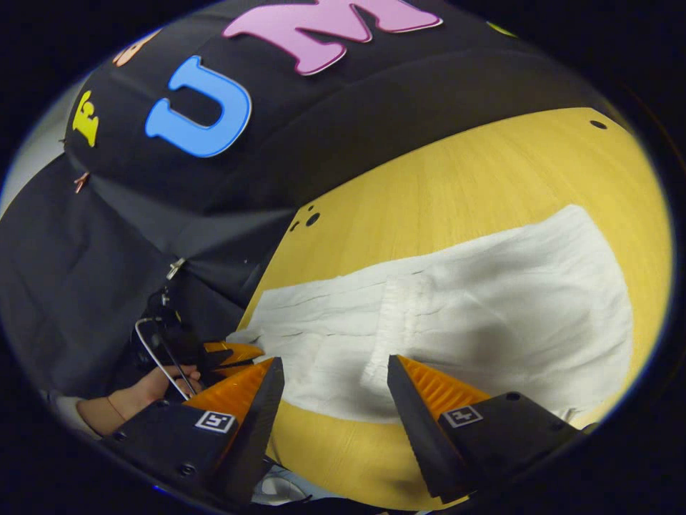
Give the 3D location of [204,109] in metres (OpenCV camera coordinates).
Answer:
(-0.331, -0.416, 0.371)

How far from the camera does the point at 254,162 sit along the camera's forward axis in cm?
54.1

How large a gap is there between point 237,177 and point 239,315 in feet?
2.159

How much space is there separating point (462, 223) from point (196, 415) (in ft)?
1.248

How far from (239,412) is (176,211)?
763 mm

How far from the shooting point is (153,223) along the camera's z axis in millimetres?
615

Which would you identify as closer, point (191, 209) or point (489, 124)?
point (489, 124)

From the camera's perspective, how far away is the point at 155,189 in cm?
52.4

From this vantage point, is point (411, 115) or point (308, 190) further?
point (308, 190)

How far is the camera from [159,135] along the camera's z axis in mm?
391

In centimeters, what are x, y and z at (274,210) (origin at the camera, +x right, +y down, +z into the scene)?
(-22.6, -17.7, 72.0)

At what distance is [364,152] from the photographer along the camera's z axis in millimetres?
547

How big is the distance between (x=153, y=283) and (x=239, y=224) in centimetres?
50.8

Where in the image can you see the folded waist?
[401,300]

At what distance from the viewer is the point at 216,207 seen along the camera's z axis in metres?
0.645

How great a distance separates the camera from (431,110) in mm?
393

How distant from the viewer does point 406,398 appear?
0.313 feet

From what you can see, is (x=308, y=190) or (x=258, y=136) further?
(x=308, y=190)
